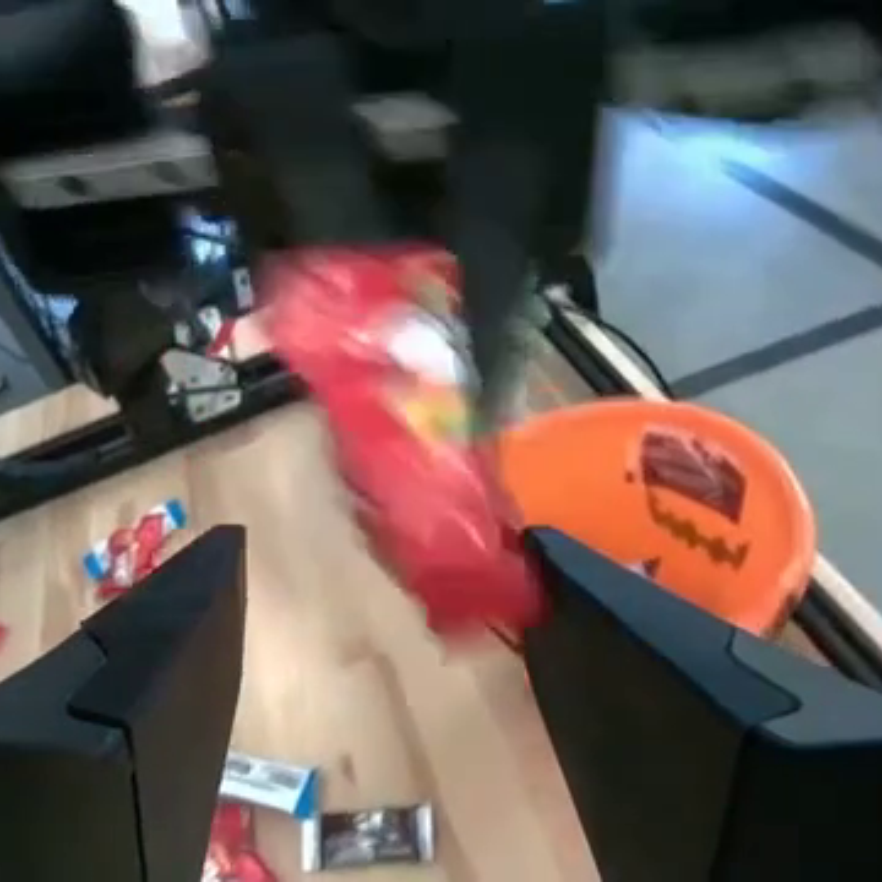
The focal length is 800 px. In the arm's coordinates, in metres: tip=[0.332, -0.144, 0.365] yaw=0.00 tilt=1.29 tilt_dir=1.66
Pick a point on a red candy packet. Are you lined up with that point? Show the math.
Red candy packet: at (358, 317)
Going straight down, the gripper lands at: (401, 570)
Error right in the image ≈ 0.001 m
Error up in the image ≈ 0.026 m
Image right, in the arm's axes = (cos(yaw), sin(yaw)) = (cos(0.00), sin(0.00)) = (1.000, 0.000)
Image up, in the arm's axes = (-sin(yaw), cos(yaw)) = (0.000, 1.000)
Move = error right · image right + error up · image up = 0.001 · (1.000, 0.000) + 0.026 · (0.000, 1.000) = (0.001, 0.026) m
Goal = tip + move = (0.332, -0.144) + (0.001, 0.026) = (0.333, -0.118) m
Distance to move = √(0.001² + 0.026²) = 0.026 m
Lined up (within 0.02 m)? 0.026 ≥ 0.02, so no
